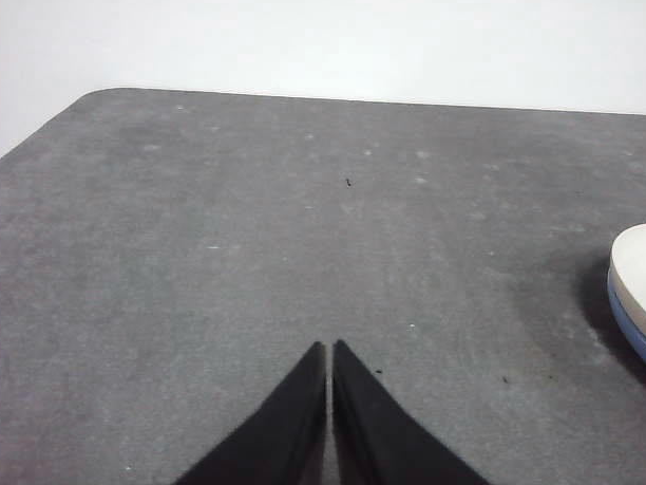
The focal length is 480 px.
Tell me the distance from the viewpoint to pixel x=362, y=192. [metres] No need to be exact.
0.46 metres
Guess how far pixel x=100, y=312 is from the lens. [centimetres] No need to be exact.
30 centimetres
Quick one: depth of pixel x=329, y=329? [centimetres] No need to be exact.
30 centimetres
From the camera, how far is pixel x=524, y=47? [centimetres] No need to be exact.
67 centimetres
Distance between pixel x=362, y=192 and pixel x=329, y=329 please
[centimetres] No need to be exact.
19 centimetres
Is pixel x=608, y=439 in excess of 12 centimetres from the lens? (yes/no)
yes
